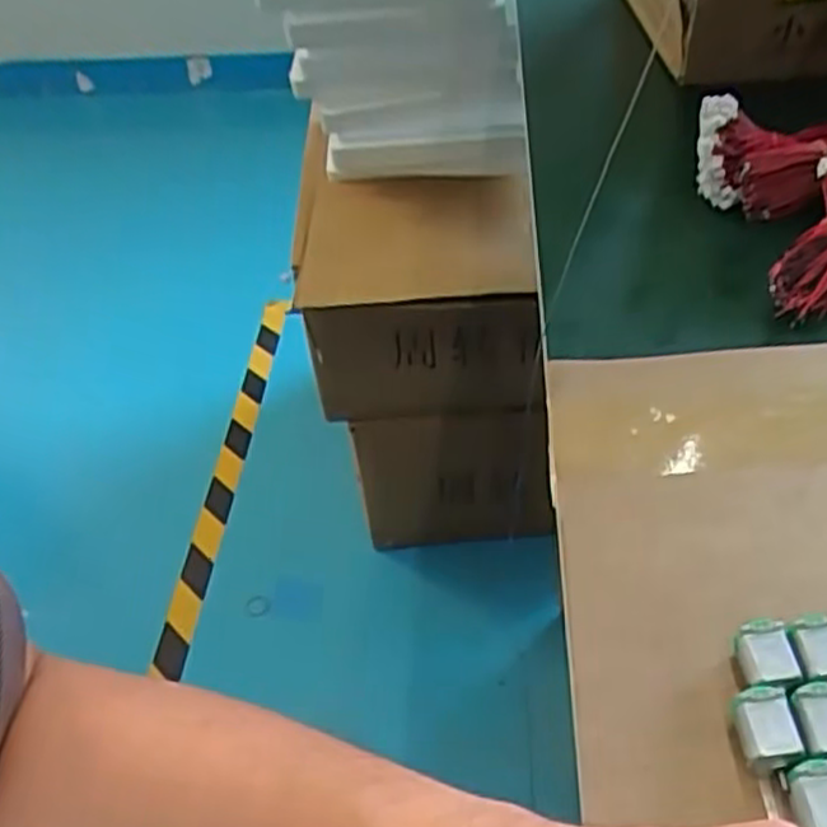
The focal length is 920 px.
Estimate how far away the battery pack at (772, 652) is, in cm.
33.1
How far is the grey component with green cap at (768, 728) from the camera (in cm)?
31.0
